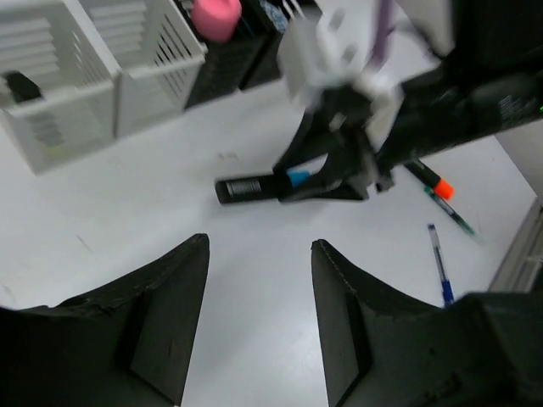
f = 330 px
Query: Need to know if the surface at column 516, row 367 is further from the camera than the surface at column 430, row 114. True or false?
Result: false
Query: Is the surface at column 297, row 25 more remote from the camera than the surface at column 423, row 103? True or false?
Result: false
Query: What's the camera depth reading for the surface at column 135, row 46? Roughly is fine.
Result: Close to 344 millimetres.
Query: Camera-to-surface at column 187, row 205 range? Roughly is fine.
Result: The camera is 352 millimetres from the surface at column 187, row 205.
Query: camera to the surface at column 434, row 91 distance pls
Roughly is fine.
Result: 210 millimetres, roughly.
